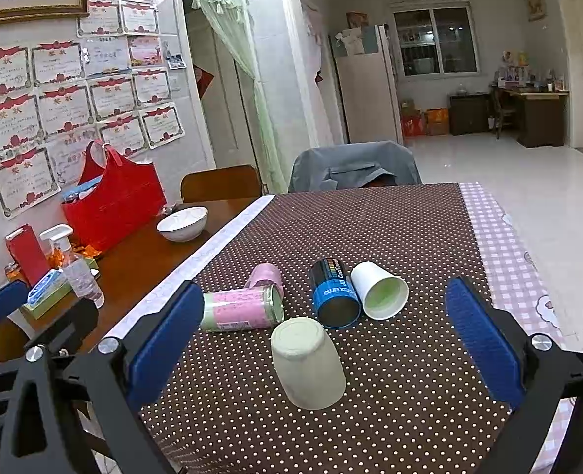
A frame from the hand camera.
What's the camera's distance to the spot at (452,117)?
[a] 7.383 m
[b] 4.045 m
b
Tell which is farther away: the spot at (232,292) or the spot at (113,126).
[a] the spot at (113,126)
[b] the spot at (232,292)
a
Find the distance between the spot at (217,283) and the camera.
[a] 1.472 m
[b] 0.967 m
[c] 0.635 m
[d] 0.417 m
c
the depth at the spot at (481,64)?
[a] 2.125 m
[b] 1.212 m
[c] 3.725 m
c
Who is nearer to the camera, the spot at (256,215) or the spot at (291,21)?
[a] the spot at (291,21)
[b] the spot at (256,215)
b
